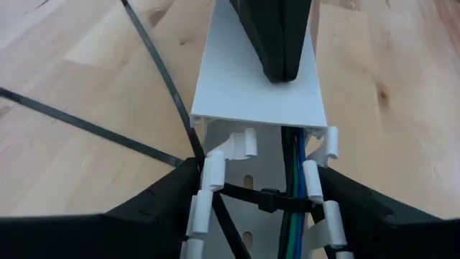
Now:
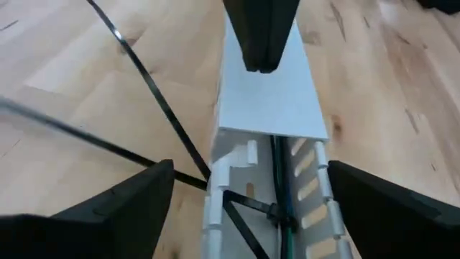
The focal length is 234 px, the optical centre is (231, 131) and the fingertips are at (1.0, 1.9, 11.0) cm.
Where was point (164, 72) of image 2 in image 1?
[197, 42]
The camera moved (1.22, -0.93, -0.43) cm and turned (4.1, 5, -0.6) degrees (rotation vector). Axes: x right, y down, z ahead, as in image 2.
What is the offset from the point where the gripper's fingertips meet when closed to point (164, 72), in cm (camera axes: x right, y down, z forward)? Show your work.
Same point in image 1: (197, 42)
Lens distortion: small
Corrected for the turn = (197, 42) rotated by (-4.1, -5, 0.6) degrees = (178, 59)
Disparity in x = 178 − 164 = 14 px
Pixels from centre = 178 − 231 = -53 px
Depth = (focal length × move right − pixels from centre × move ahead) ÷ disparity = (234 × 1.22 − (-53) × (-0.43)) ÷ 14 = (285.48 − 22.79) ÷ 14 = 262.69 ÷ 14 = 18.8 cm
Right of the camera = (x − centre x) × depth ÷ focal length = (164 − 231) × 18.8 ÷ 234 = -5.4 cm
Down from the camera = (y − centre y) × depth ÷ focal length = (72 − 131) × 18.8 ÷ 234 = -4.7 cm
Offset = (right, down, depth) − fingertips = (-5.4, -4.7, 18.8) − (1.0, 1.9, 11.0) = (-6.4, -6.6, 7.8) cm
Between the fingers? no
